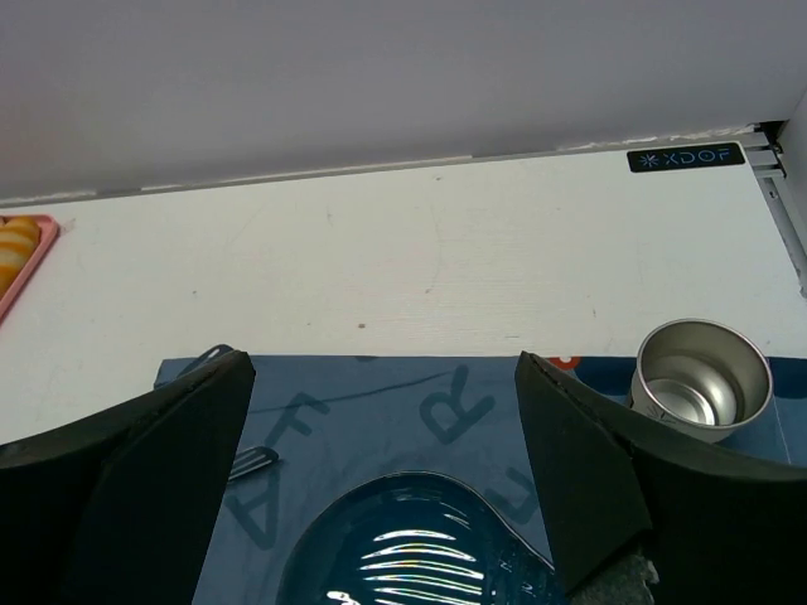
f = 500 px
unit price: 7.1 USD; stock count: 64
Operator: how far sideways is the steel cup at pixel [700, 378] from the tool tip
Tell me briefly.
Robot: Just about 22.8 cm to the right.
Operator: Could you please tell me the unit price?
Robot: 7.1 USD
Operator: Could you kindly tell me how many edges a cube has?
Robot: 12 edges
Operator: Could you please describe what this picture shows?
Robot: Two dark gripper fingers reach over a white table with a blue lettered mat, on which there are a shiny dark blue dish, a fork and a metal cup, while a pink tray holding something yellow-orange sits at the left edge.
Operator: Distance from the jaw tips to the steel cup at pixel [700, 378] along the approach axis? Tell me briefly.
Robot: I'd say 11.2 cm.
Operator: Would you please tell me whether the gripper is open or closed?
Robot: The gripper is open.
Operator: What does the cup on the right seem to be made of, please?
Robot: It seems to be made of metal.
